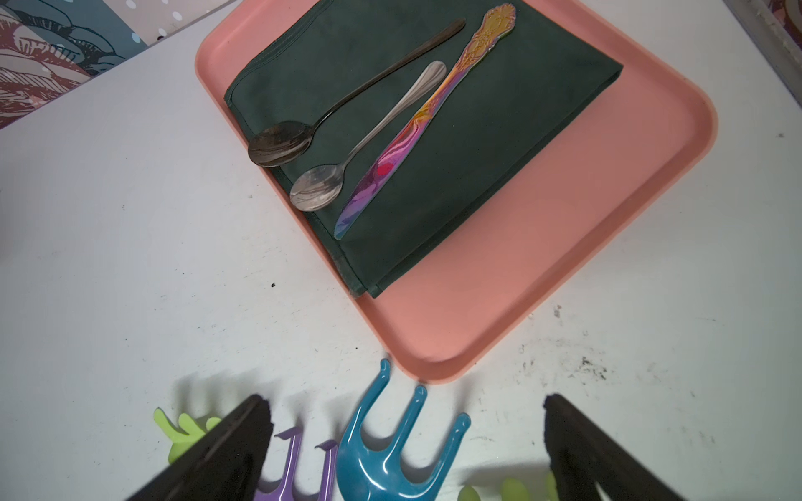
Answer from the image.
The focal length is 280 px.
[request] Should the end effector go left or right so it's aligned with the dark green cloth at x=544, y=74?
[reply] Right.
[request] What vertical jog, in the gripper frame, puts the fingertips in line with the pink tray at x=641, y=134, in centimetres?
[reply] 6.6 centimetres up.
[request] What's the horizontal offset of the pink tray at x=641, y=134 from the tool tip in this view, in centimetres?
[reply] 16.8 centimetres to the right.
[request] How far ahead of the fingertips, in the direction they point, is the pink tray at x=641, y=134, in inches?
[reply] About 5.9 inches.
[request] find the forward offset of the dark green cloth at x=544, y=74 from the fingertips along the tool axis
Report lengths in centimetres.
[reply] About 18.1 centimetres.
